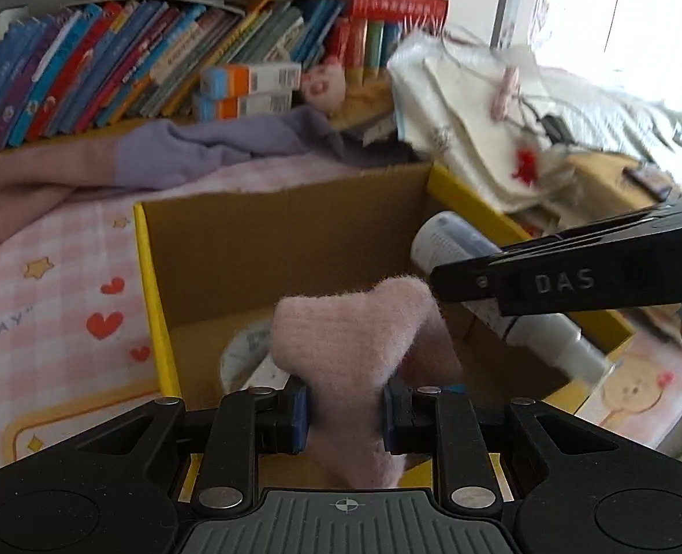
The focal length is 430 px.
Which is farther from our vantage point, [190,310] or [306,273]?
[306,273]

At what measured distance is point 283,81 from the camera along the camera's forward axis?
1.915 ft

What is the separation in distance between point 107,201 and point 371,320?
1.489 ft

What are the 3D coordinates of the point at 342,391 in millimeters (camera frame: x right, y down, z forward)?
(0, 30, 112)

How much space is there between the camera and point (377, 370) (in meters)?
0.111

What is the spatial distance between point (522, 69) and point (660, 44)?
1.523 metres

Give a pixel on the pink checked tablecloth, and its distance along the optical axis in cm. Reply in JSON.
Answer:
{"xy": [47, 319], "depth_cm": 30.9}

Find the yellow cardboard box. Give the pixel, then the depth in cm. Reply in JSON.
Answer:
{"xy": [148, 285], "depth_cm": 19.3}

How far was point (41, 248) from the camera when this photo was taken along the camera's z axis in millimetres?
377

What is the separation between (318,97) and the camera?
59.2cm

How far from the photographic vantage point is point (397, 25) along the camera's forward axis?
702 mm

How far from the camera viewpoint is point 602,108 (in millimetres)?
1102

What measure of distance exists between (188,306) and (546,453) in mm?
291

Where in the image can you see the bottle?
[455,240]

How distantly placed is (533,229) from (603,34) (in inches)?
49.98

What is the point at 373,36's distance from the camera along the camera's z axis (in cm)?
69.8

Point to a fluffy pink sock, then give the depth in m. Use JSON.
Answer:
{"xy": [356, 348], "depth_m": 0.115}

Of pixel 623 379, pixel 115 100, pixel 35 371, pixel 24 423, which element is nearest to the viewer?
pixel 24 423

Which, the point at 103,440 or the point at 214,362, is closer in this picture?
the point at 103,440

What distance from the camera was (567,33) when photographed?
1.095m

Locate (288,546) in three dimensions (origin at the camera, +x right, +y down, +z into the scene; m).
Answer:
(-0.007, 0.037, 0.051)
